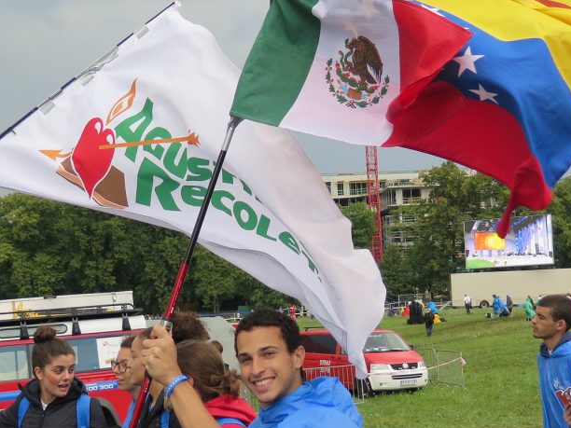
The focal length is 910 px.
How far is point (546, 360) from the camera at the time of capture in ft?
24.1

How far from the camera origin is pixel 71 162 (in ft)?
17.6

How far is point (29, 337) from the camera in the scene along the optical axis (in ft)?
46.1

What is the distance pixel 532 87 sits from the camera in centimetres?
454

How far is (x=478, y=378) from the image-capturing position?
23288 millimetres

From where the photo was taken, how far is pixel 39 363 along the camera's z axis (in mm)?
5132

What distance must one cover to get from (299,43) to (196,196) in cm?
107

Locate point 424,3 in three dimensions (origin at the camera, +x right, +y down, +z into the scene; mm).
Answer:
(732, -1122, 4916)

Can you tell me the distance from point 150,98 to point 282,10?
1.05 m

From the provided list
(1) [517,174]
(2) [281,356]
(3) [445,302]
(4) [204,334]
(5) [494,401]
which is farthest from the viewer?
(3) [445,302]

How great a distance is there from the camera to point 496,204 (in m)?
77.2

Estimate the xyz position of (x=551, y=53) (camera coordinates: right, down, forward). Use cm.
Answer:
(133, -81, 470)

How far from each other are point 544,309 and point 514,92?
308 centimetres

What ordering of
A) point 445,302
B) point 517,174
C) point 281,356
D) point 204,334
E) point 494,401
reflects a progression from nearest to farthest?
point 281,356 < point 517,174 < point 204,334 < point 494,401 < point 445,302

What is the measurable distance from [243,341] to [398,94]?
1949 millimetres

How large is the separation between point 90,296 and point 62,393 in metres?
13.5

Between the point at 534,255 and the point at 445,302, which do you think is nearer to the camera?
the point at 534,255

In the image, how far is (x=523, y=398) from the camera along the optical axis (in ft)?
61.2

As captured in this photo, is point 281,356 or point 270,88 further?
point 270,88

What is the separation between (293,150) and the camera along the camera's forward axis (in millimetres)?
5179

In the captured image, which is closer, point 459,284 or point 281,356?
point 281,356

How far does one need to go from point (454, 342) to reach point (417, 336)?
5934mm

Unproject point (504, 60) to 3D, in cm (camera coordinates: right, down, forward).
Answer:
(106, -75, 455)
